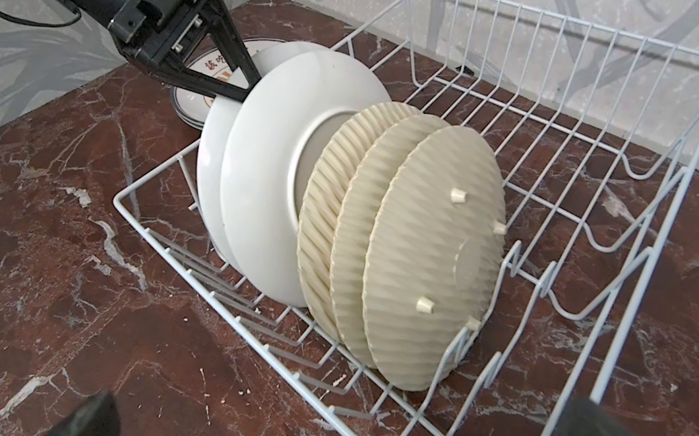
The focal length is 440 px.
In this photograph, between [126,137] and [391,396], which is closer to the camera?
[391,396]

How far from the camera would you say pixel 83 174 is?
1.746 ft

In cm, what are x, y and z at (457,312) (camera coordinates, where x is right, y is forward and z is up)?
(7.5, 32.4, -5.9)

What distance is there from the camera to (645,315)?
1.295 feet

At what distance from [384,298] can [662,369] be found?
0.245 metres

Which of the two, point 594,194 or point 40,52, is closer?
point 594,194

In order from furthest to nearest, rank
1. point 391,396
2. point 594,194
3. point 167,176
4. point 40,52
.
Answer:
1. point 40,52
2. point 167,176
3. point 594,194
4. point 391,396

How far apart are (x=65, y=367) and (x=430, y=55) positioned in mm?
592

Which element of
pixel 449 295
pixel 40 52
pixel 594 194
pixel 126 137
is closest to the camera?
pixel 449 295

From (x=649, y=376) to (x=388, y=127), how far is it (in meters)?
0.273

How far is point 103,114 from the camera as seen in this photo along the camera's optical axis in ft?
1.970

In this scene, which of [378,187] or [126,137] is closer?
[378,187]

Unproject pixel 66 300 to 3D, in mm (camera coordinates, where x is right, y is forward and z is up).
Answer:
(-273, 429, -72)

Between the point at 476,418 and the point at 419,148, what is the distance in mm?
197

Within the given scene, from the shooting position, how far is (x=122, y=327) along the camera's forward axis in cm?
40.9

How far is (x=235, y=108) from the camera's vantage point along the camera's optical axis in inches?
12.50

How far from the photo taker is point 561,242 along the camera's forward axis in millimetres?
441

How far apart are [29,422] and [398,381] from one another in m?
0.297

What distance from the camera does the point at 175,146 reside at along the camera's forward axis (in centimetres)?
55.3

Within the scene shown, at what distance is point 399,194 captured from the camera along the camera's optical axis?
277mm

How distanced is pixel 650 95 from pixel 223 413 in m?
0.540

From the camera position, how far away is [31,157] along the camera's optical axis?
1.830ft

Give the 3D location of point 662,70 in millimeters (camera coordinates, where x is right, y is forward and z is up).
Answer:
(341, 483, 153)
